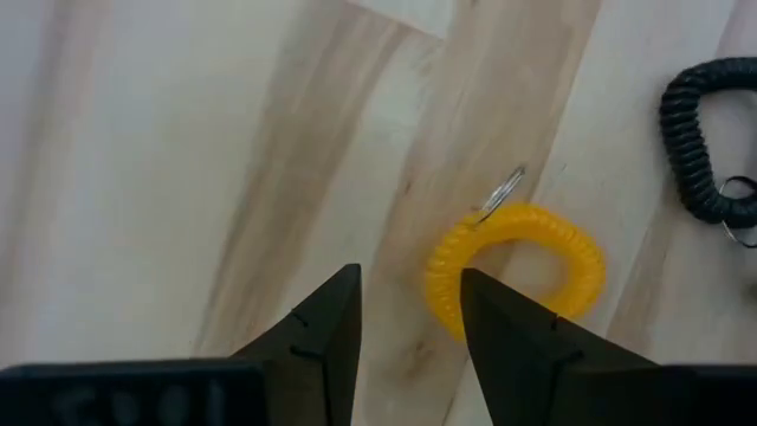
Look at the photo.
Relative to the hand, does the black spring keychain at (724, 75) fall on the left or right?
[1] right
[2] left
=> 1
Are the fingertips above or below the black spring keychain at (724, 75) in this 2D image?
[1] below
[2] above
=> 1
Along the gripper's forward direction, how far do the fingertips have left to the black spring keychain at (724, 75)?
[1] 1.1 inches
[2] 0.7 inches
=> 1
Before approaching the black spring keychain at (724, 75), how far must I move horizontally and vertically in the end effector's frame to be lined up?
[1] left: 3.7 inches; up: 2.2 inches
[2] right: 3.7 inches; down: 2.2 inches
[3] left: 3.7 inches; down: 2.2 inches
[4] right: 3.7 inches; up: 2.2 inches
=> 4
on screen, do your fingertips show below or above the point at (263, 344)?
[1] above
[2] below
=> 1
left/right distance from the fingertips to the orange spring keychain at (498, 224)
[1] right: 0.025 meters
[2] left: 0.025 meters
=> 1
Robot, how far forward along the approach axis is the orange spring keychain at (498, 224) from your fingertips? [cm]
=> 1.0 centimeters.
